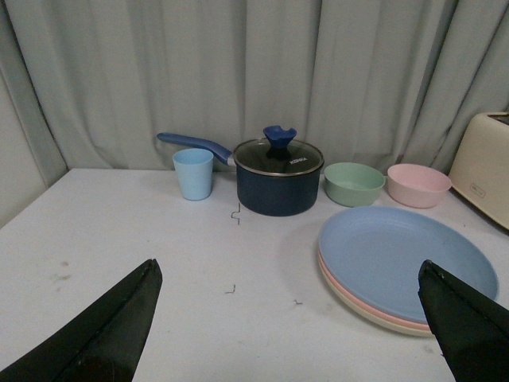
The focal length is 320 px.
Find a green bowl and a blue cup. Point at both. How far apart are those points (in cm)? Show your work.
Green bowl: pixel (347, 190), depth ≈ 59.3 cm
Blue cup: pixel (193, 162), depth ≈ 63.4 cm
Gap across the image ≈ 30.0 cm
Depth gap = 63.4 − 59.3 = 4.1 cm
Distance = √(gap across the image² + depth gap²) = √(30.0² + 4.1²) = 30.3 cm
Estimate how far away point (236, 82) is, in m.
0.61
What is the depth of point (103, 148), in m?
0.69
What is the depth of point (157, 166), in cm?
71.9
